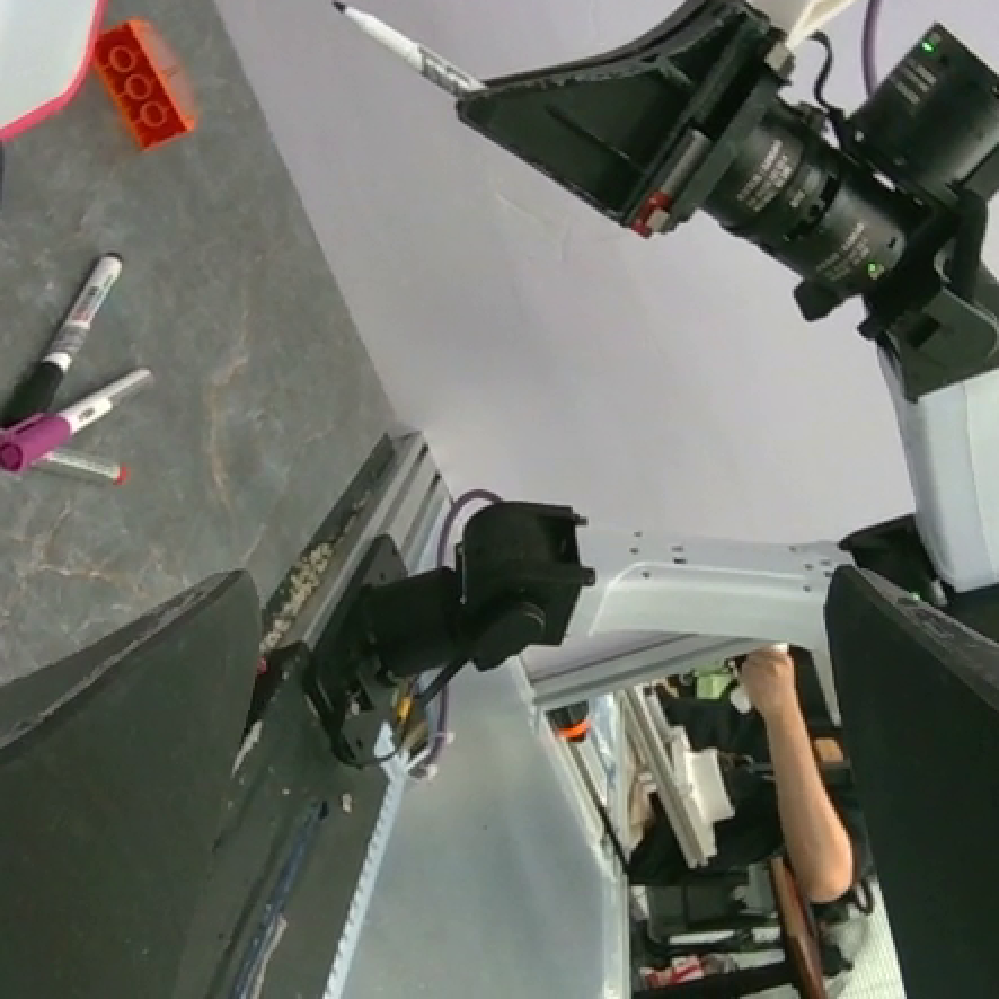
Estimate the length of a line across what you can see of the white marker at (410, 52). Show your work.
Real size ≈ 6.2 cm
Edges: (335, 4), (472, 92)
Size in pixels = √((472 − 335)² + (92 − 4)²) = 163 px
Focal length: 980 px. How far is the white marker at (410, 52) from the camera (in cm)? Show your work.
Depth = focal length × real size ÷ size in pixels = 980 × 6.2 ÷ 163 = 37.3 cm
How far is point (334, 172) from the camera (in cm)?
82.6
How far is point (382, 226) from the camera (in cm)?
84.3
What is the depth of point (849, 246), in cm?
44.7
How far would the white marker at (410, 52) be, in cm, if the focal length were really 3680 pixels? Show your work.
Depth = focal length × real size ÷ size in pixels = 3680 × 6.2 ÷ 163 = 140.0 cm
